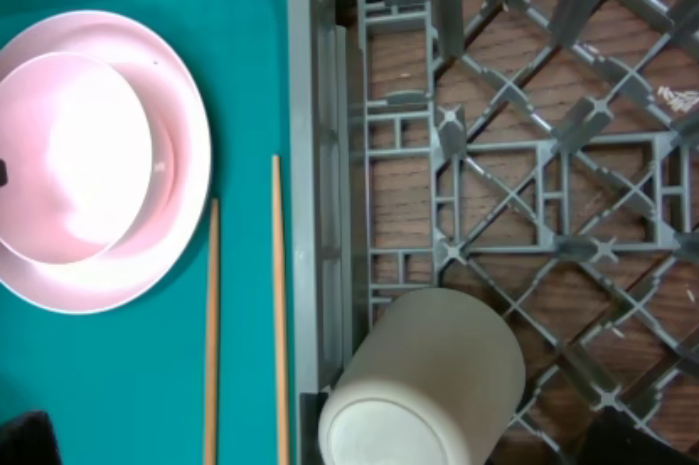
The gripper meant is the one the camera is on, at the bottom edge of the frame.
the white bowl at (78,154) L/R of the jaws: left
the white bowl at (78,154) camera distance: 13.8 in
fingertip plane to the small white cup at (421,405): 2.8 in
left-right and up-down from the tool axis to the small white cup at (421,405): right 1.4 in, down 2.1 in
